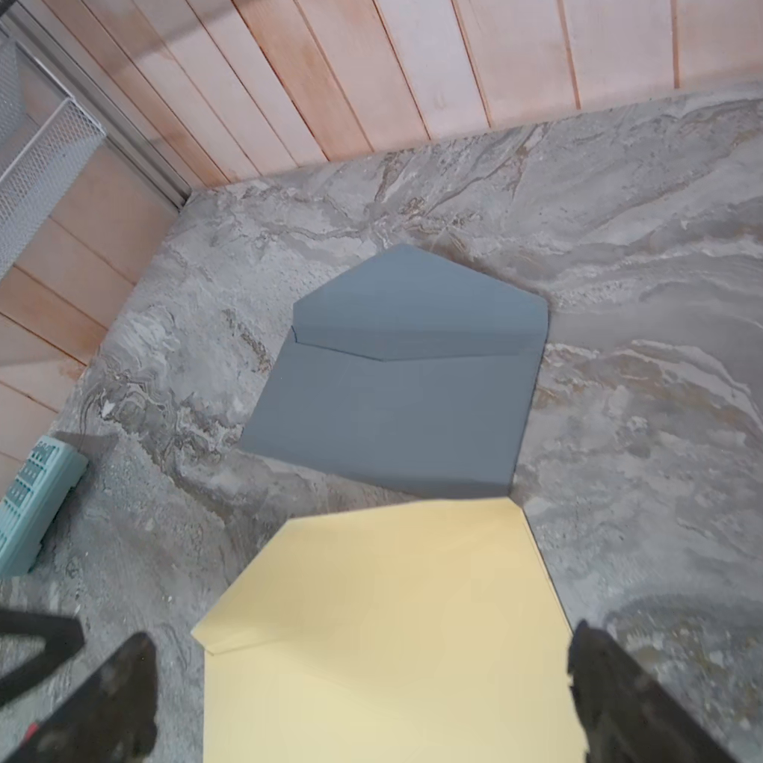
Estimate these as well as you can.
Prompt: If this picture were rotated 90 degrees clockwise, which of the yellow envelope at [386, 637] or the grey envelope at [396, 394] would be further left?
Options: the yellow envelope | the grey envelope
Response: the yellow envelope

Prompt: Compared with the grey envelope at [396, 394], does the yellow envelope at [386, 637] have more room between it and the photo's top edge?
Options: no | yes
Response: yes

